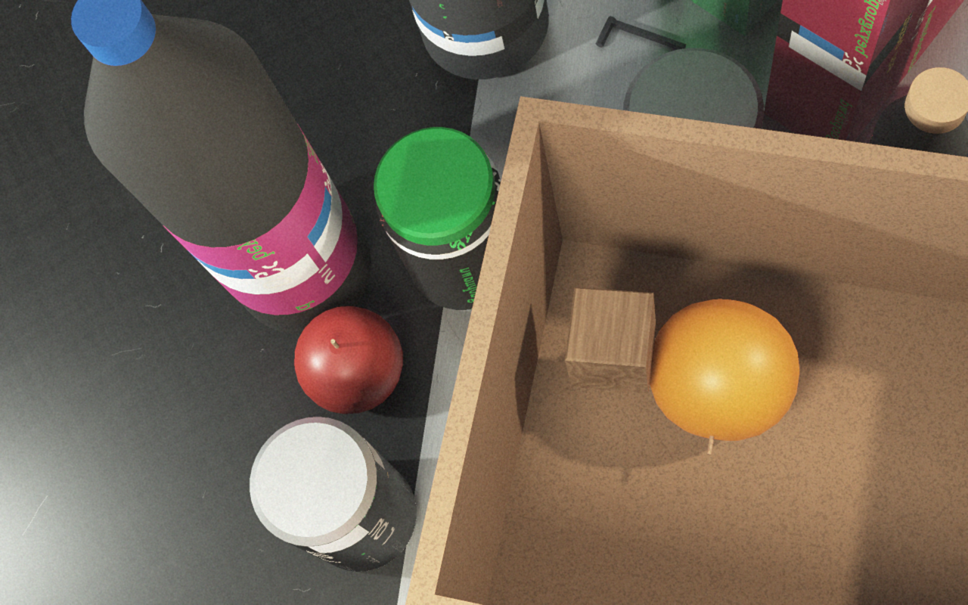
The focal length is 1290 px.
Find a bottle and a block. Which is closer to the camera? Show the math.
Bottle: at (219, 160), depth ≈ 58.6 cm
Block: at (611, 339), depth ≈ 67.8 cm
Depths: 58.6 < 67.8
Answer: bottle
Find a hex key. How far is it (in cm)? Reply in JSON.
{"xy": [636, 32], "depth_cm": 83.7}
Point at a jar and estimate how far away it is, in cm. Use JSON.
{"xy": [439, 210], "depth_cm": 68.5}
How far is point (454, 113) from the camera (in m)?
0.84
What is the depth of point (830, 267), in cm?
74.8
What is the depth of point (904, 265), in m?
0.72
